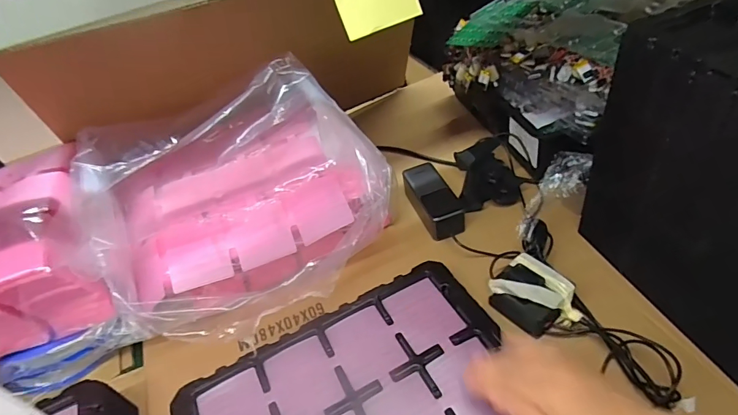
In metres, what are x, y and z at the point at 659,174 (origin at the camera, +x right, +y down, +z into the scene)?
(0.311, -0.036, 0.460)

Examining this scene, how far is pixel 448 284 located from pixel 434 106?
446mm

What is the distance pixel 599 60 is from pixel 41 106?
77.9cm

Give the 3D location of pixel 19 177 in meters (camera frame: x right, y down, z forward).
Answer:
(-0.472, -0.041, 0.581)

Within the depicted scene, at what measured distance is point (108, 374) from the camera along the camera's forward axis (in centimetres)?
58.2

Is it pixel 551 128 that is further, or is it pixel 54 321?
pixel 551 128

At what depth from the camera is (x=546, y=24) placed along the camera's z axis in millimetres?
692

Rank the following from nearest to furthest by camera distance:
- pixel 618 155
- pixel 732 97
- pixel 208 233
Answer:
1. pixel 732 97
2. pixel 618 155
3. pixel 208 233

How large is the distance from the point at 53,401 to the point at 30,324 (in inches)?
4.07

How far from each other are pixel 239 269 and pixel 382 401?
23.1cm

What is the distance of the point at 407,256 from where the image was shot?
0.652 meters

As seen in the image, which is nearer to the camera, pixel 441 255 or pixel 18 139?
pixel 441 255

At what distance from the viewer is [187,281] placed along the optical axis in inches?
20.49

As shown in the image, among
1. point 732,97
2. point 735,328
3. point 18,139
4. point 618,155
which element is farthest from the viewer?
point 18,139

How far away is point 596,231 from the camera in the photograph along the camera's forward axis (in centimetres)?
57.6

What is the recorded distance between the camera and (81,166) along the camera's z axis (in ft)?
1.922

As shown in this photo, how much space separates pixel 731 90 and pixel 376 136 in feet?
1.961

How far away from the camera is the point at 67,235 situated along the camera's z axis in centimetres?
49.2

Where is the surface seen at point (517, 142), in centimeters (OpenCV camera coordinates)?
(24.6, -10.8, 71.5)

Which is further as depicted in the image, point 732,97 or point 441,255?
point 441,255

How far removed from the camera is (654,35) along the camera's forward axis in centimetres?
41.1

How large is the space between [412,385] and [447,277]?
15.1cm

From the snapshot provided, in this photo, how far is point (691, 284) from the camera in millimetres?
472
